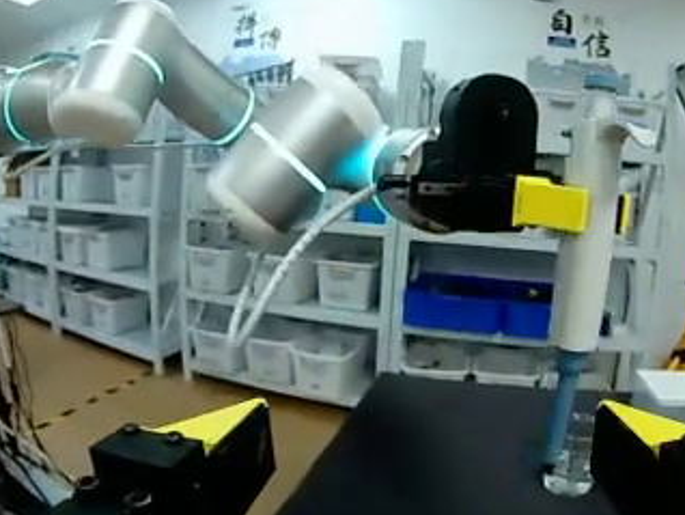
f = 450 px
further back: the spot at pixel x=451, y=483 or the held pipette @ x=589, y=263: The spot at pixel x=451, y=483
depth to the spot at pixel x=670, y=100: 1.52 meters
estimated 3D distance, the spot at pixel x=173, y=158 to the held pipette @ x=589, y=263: 2.72 meters
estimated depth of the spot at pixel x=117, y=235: 2.72 meters
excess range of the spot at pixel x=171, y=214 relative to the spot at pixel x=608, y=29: 0.59 meters
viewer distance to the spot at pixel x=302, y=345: 2.24 meters
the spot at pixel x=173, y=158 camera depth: 2.59 meters
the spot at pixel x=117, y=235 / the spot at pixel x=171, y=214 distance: 0.49 meters
